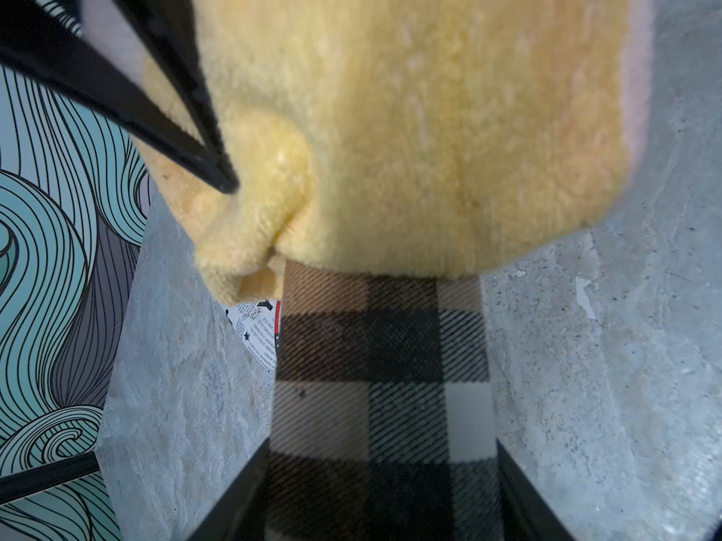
I want the one farther from the camera, the spot at (20, 448) or the yellow cloth at (420, 116). -> The spot at (20, 448).
What's the distance from my viewpoint to the spot at (83, 291)? -> 537 millimeters.
How far back from the lens is the spot at (274, 200)? -> 71 millimeters.
